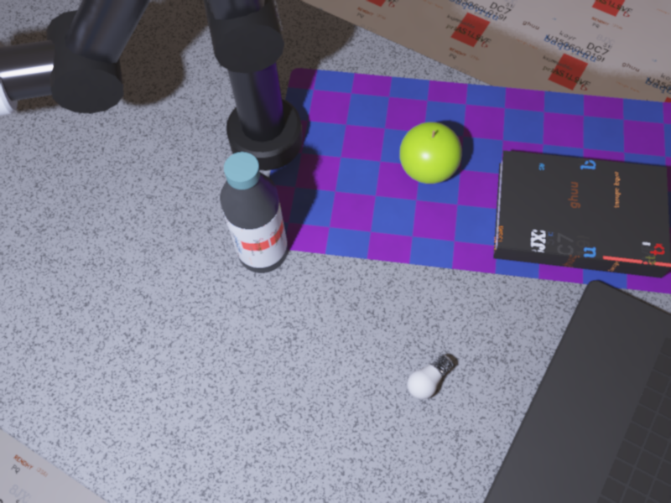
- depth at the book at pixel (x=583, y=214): 0.799 metres
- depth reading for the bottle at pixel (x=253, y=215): 0.702 metres
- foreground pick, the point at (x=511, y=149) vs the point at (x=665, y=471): the point at (x=665, y=471)
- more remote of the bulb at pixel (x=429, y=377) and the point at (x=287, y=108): the point at (x=287, y=108)
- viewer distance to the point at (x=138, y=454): 0.733 metres
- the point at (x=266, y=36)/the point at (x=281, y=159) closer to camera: the point at (x=266, y=36)
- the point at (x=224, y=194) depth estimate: 0.703 metres
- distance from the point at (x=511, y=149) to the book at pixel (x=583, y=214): 0.117 metres
